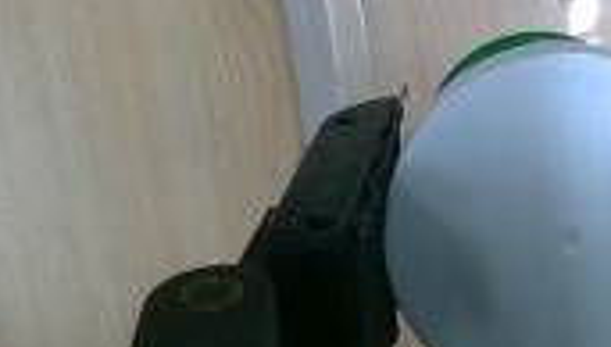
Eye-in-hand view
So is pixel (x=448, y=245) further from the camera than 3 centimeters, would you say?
yes
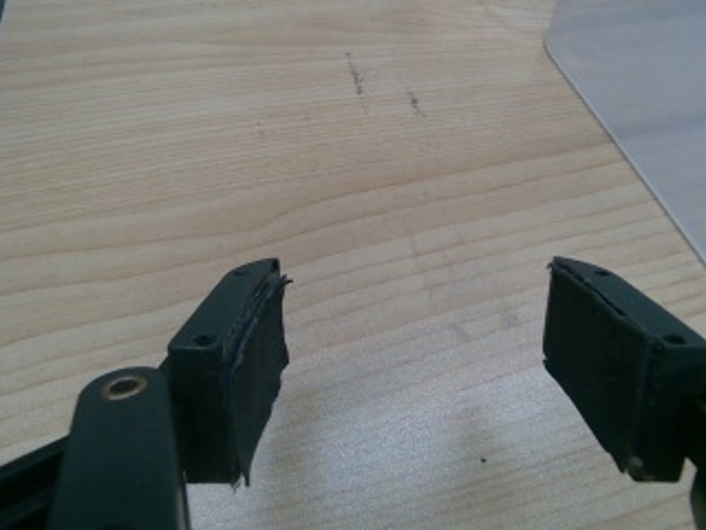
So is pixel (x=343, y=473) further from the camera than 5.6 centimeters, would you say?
yes
